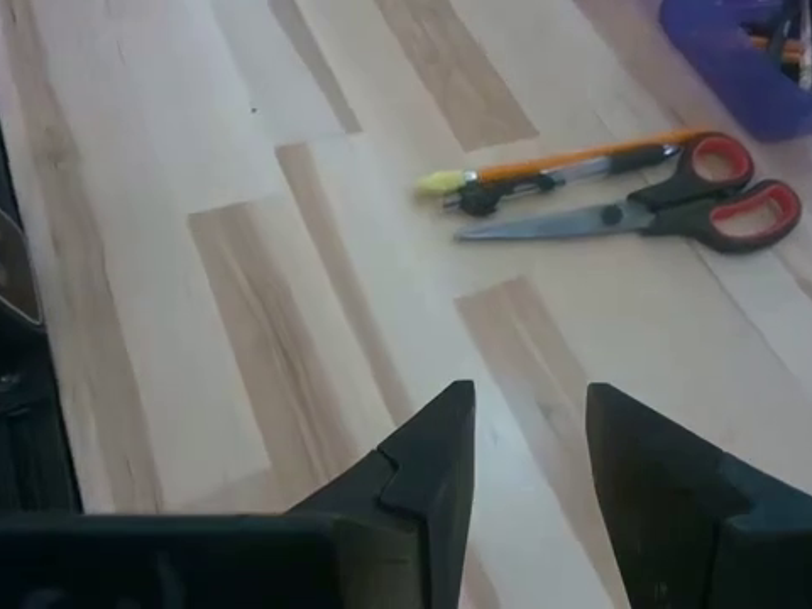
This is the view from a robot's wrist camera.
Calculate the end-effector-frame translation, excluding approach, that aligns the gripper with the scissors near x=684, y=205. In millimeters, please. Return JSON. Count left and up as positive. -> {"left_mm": -93, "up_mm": 6}
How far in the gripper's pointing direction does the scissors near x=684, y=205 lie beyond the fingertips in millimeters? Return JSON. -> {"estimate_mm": 188}
